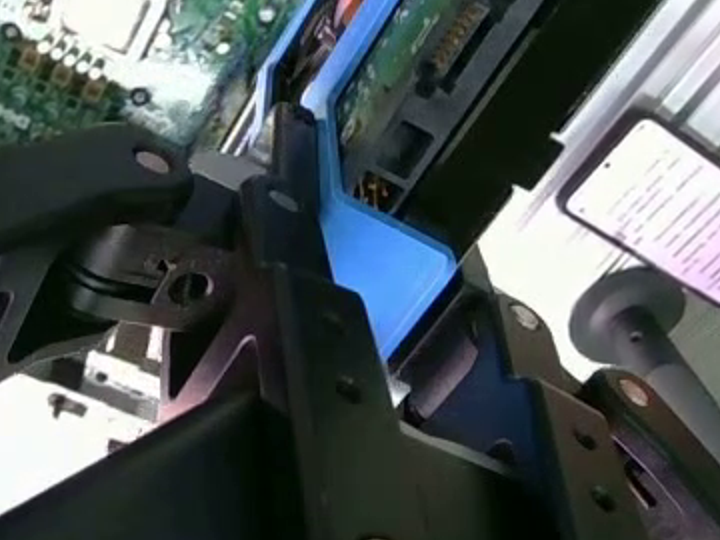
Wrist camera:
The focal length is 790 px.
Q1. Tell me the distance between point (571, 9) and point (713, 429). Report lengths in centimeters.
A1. 44.0 cm.

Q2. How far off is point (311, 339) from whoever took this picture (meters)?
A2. 0.087 m.

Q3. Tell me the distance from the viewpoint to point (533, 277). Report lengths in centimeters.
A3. 54.7 cm.

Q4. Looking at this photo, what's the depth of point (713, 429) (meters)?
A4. 0.500 m.

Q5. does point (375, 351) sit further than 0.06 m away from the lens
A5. Yes.

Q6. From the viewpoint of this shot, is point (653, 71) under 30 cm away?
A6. No.

